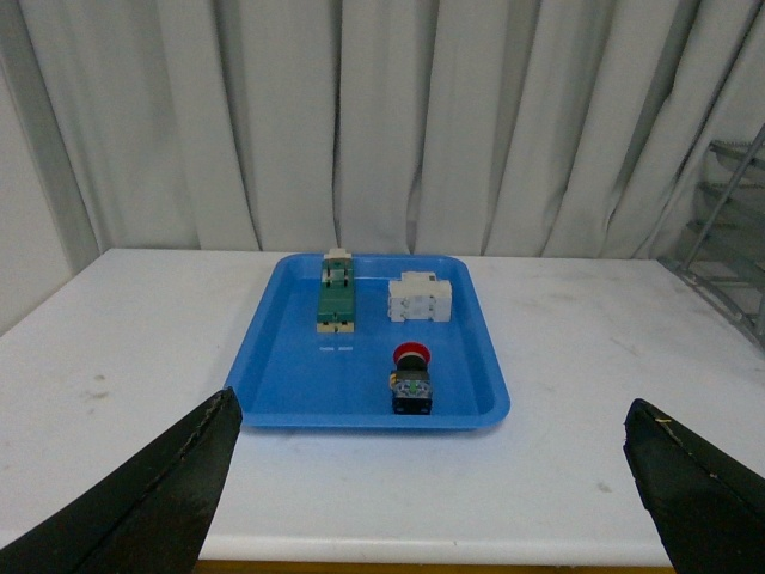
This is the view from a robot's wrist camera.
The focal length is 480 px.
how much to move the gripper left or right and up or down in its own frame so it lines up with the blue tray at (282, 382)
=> left 112 mm and down 258 mm
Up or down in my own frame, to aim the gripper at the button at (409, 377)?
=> down
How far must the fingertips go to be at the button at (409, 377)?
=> 357 mm
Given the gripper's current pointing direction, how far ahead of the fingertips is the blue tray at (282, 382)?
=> 307 mm
